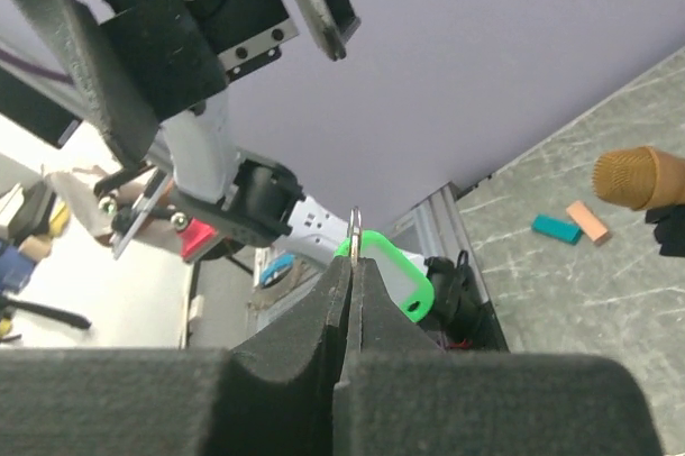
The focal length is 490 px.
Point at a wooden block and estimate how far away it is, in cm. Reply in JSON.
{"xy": [591, 225], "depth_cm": 68.3}
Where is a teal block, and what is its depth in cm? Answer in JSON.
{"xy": [551, 227], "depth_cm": 72.8}
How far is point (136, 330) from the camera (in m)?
2.786
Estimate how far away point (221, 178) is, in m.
0.506
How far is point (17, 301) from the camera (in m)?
2.366
